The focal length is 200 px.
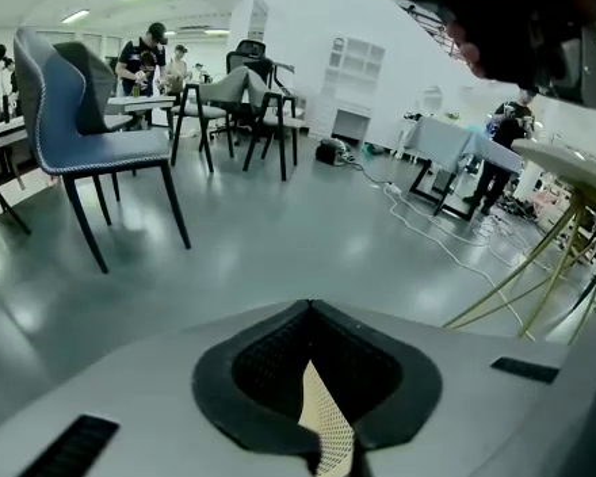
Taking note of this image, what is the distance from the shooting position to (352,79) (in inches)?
125.79

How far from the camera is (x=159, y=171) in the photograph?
4.788 ft

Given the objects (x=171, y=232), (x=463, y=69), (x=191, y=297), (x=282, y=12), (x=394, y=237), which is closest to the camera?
(x=191, y=297)

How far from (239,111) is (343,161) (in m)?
1.46

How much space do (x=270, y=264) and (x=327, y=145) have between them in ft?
6.29

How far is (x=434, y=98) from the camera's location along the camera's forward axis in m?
3.15

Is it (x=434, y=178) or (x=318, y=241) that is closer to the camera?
(x=318, y=241)

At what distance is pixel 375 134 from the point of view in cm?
380.5

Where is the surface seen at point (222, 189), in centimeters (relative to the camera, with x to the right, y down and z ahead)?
(-55.3, -34.9, 141.8)

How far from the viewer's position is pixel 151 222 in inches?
38.84

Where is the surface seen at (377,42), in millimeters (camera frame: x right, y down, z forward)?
(1548, -3761, 2696)

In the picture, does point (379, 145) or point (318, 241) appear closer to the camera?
point (318, 241)

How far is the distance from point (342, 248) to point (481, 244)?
139.3 centimetres

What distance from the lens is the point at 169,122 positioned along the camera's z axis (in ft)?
6.74

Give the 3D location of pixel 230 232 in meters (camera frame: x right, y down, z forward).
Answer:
(-0.356, -0.027, 1.069)

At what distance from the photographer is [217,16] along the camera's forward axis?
11.665 ft

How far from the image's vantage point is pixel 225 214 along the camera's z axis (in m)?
1.18

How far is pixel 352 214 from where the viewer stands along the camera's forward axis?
1.47 metres

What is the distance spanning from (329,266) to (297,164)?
147.3 cm

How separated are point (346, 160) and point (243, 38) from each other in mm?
2884

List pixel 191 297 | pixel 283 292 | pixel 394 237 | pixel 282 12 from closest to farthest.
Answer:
pixel 191 297
pixel 283 292
pixel 394 237
pixel 282 12

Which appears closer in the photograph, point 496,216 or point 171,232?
point 171,232

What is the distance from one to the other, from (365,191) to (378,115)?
2.84 m
